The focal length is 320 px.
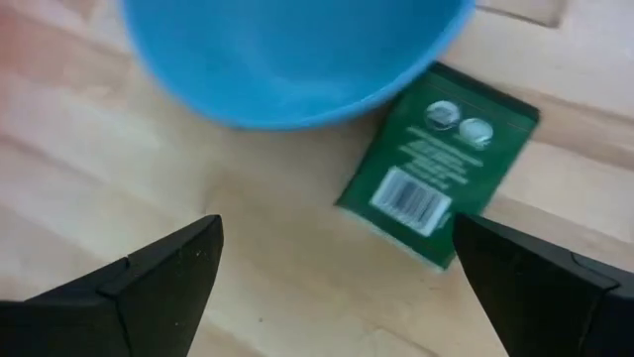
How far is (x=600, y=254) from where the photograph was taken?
0.15 metres

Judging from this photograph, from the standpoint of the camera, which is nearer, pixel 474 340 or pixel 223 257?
pixel 474 340

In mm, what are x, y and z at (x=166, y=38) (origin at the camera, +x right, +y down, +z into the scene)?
(-68, -63, 146)

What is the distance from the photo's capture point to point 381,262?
0.573 feet

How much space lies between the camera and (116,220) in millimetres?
213

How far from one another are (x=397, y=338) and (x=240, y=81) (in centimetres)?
16.0

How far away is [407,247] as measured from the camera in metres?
0.14

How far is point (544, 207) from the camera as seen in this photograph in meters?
0.16

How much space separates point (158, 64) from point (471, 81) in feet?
0.44

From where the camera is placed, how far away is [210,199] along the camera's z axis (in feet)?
0.65

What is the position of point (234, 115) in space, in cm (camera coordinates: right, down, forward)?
(-3.3, -2.4, 13.0)

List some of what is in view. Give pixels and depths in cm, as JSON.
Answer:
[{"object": "flat green spice tin", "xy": [439, 178], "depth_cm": 14.0}, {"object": "blue bowl", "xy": [296, 50], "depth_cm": 18.5}]

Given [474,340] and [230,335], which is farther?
[230,335]

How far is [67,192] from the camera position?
0.732 ft

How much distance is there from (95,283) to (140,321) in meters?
0.01

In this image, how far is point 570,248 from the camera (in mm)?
155

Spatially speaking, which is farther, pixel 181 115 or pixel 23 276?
pixel 23 276

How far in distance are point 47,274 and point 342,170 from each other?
0.717 feet
